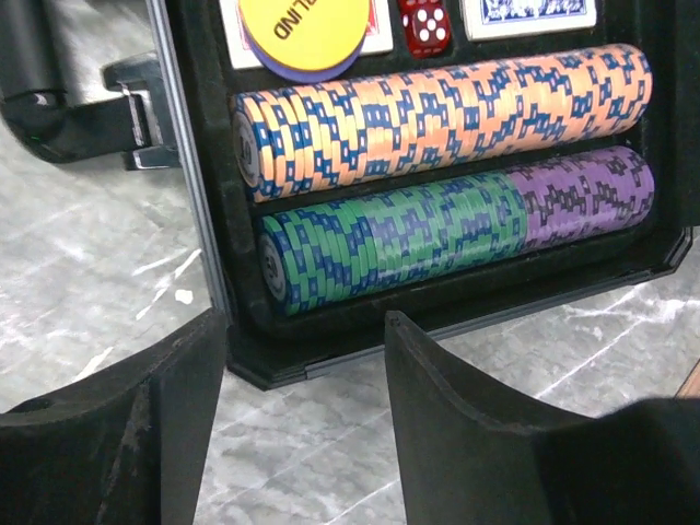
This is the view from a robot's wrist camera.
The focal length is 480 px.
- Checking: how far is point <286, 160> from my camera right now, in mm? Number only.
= 163
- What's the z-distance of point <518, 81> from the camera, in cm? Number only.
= 18.9
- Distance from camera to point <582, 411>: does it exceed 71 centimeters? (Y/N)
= N
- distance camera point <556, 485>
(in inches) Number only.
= 1.9
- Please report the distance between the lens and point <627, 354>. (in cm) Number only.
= 29.2
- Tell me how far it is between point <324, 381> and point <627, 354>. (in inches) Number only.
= 7.4
